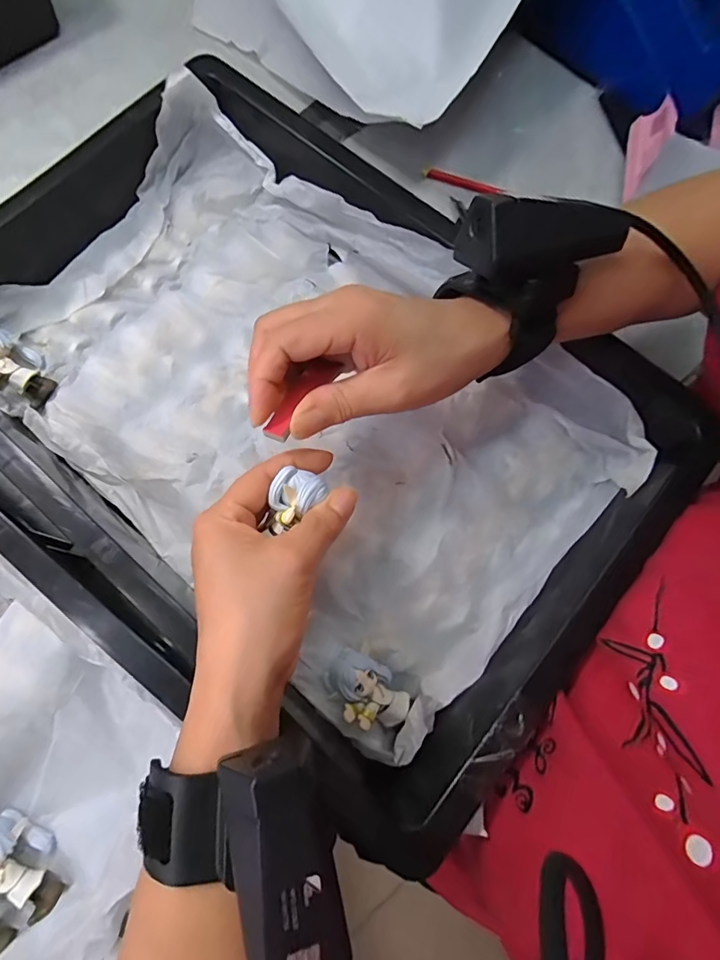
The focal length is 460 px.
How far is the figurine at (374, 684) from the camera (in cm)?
27.4
